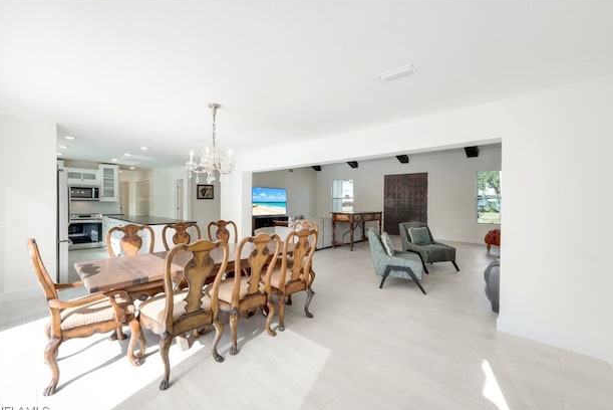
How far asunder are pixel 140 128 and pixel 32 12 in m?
2.53

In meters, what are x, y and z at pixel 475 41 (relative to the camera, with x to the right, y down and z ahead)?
(1.06, -1.03, 1.72)

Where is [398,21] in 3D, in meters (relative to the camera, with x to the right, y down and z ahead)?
(0.52, -1.03, 1.53)

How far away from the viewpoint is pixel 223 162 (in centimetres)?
325

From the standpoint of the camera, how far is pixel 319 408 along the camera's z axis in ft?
5.37

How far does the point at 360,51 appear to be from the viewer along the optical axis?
6.03ft

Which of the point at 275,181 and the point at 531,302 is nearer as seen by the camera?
the point at 531,302

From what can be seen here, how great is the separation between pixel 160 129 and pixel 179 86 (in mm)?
1735

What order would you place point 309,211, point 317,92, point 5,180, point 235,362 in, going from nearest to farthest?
point 235,362 < point 317,92 < point 5,180 < point 309,211

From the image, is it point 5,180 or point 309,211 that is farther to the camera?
point 309,211

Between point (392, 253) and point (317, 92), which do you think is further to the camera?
point (392, 253)

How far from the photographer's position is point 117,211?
7.50 metres

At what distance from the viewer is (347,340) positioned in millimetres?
2453

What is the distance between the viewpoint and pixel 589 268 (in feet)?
7.62

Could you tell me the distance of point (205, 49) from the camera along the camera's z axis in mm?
1797

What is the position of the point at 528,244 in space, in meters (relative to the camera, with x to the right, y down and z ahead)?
(2.10, 0.38, 2.59)

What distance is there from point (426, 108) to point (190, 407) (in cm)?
333

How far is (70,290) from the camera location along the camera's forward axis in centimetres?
364

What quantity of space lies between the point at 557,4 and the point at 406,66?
0.82 m

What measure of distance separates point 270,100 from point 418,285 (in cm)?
302

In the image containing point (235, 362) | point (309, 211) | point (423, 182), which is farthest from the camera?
point (309, 211)

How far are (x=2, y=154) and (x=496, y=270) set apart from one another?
5.95m

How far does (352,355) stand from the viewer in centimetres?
221
